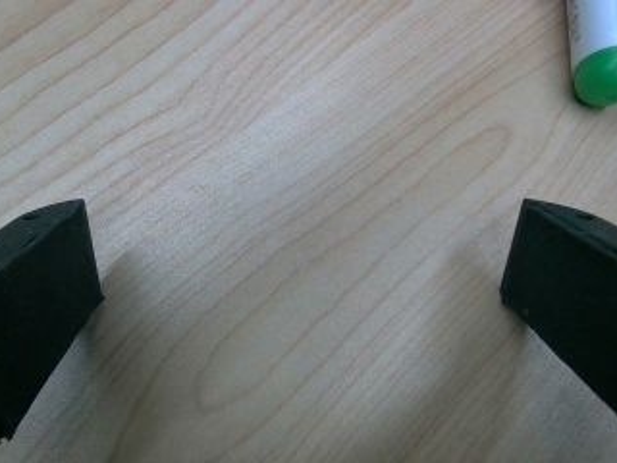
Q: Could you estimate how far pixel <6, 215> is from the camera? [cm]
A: 10
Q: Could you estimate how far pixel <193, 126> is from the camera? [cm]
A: 11
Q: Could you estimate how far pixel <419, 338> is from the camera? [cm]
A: 10
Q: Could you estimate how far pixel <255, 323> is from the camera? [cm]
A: 10
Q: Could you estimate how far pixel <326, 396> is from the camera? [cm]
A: 9
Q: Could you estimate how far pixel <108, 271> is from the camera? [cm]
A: 10
